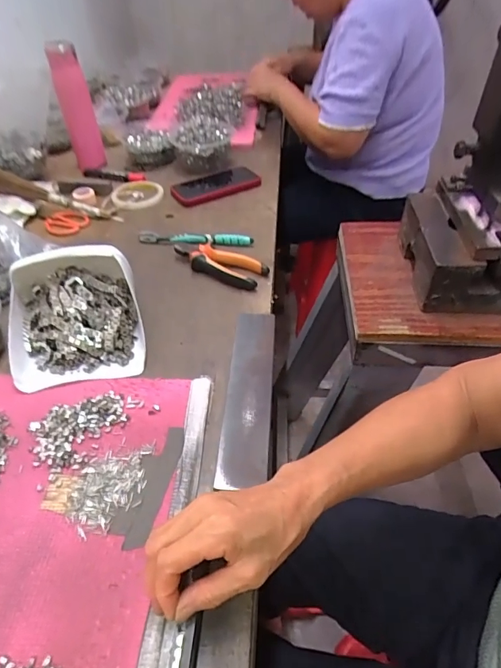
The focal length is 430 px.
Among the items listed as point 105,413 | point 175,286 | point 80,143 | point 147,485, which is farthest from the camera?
point 80,143

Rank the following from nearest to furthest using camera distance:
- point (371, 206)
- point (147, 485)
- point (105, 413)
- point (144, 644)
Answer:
point (144, 644)
point (147, 485)
point (105, 413)
point (371, 206)

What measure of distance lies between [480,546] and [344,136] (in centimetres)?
91.7

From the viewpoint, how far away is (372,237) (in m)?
0.786

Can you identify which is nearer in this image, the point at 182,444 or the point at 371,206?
the point at 182,444

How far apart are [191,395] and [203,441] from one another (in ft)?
0.189

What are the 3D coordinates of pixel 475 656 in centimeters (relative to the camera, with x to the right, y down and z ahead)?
(20.2, 29.0, 38.2)

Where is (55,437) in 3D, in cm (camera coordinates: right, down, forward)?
(-19.7, 10.5, 42.7)

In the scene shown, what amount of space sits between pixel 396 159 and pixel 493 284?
649 millimetres

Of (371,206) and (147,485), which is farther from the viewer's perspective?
(371,206)

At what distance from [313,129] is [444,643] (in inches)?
42.74

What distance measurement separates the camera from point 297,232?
1317 millimetres

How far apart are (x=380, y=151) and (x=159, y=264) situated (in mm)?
720

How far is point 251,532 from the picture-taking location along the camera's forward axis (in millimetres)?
286

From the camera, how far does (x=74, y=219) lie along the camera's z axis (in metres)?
0.765

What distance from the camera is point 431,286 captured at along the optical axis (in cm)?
60.1

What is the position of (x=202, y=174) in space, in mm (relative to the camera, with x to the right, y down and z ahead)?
(-100, -327, 913)

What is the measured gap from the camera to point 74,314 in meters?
0.511

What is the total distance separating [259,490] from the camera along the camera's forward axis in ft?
1.068

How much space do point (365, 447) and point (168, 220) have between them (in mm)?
579

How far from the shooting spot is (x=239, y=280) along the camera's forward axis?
0.616 metres

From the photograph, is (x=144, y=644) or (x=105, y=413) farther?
(x=105, y=413)

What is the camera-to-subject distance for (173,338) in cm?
54.6
